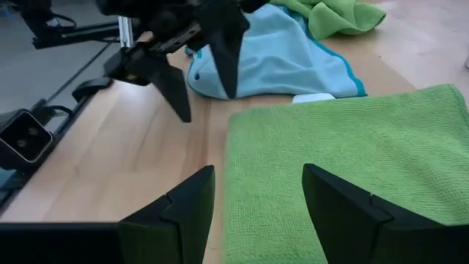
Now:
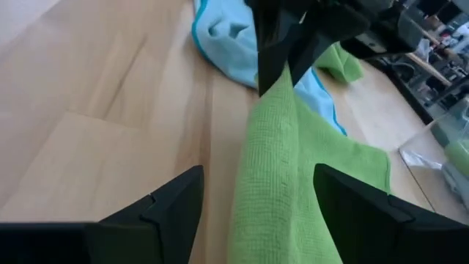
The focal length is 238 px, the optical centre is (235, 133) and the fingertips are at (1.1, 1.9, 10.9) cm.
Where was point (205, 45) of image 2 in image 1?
[196, 87]
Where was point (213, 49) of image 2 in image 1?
[202, 86]
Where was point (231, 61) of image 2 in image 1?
[219, 87]
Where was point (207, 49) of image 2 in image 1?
[199, 89]
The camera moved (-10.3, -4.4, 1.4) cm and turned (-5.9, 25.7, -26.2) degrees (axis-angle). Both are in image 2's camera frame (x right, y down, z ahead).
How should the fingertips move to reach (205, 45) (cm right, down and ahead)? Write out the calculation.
In image 1: (196, 87)
Lens distortion: small
Without the rotation = (196, 87) rotated by (5.9, -25.7, 26.2) degrees = (108, 8)
Parallax in x = 108 - 205 = -97 px
Pixels from centre = 108 - 235 = -127 px
Depth = (focal length * move right - pixels from centre * move ahead) / parallax = (238 * (-10.3) - (-127) * 1.4) / (-97) = (-2451.4 - (-177.8)) / (-97) = -2273.6 / (-97) = 23.4 cm
Right of the camera = (x - centre x) * depth / focal length = (205 - 235) * 23.4 / 238 = -2.9 cm
Down from the camera = (y - centre y) * depth / focal length = (45 - 133) * 23.4 / 238 = -8.7 cm
From the fingertips = (right, down, depth) - fingertips = (-2.9, -8.7, 23.4) - (1.1, 1.9, 10.9) = (-4.0, -10.6, 12.5) cm
Between the fingers? no
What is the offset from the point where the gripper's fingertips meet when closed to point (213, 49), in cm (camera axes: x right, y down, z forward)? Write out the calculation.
In image 1: (202, 86)
Lens distortion: small
Without the rotation = (202, 86) rotated by (5.9, -25.7, 26.2) degrees = (116, 12)
Parallax in x = 116 - 213 = -97 px
Pixels from centre = 116 - 235 = -119 px
Depth = (focal length * move right - pixels from centre * move ahead) / parallax = (238 * (-10.3) - (-119) * 1.4) / (-97) = (-2451.4 - (-166.6)) / (-97) = -2284.8 / (-97) = 23.6 cm
Right of the camera = (x - centre x) * depth / focal length = (213 - 235) * 23.6 / 238 = -2.2 cm
Down from the camera = (y - centre y) * depth / focal length = (49 - 133) * 23.6 / 238 = -8.3 cm
From the fingertips = (right, down, depth) - fingertips = (-2.2, -8.3, 23.6) - (1.1, 1.9, 10.9) = (-3.3, -10.2, 12.7) cm
Between the fingers? no
